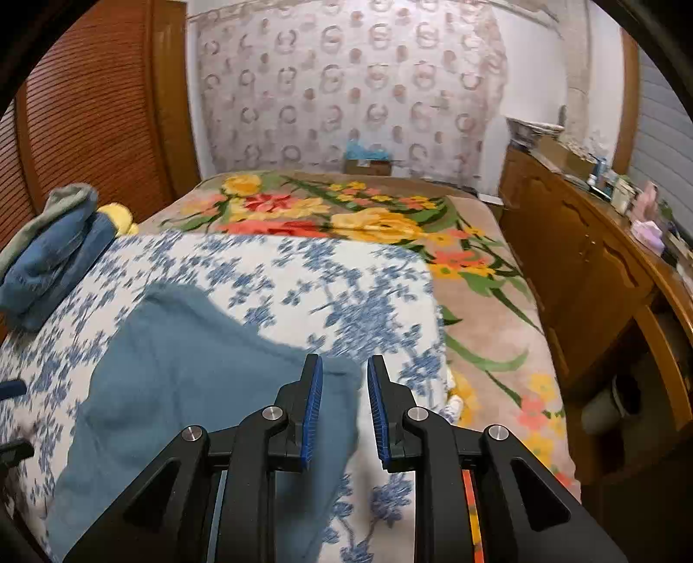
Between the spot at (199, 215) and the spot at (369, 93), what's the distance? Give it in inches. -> approx. 53.0in
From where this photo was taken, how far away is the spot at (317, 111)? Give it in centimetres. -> approx. 152.8cm
